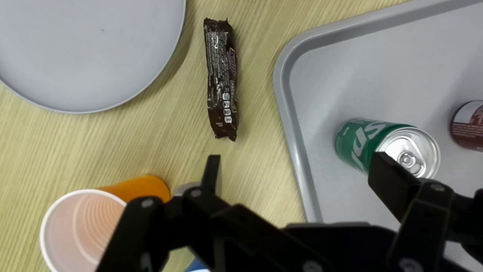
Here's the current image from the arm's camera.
the grey tray near (x=339, y=76) camera distance ... 32.7 centimeters
the dark wrapped candy bar near (x=222, y=81) est. width ... 3.2 centimeters
length (the dark wrapped candy bar near (x=222, y=81)) ... 12.8 centimeters
the round grey plate near (x=87, y=53) depth from viewpoint ... 33.3 centimeters
estimated 3D distance, the grey tray near (x=339, y=76) to the dark wrapped candy bar near (x=222, y=81) ... 14.0 centimeters
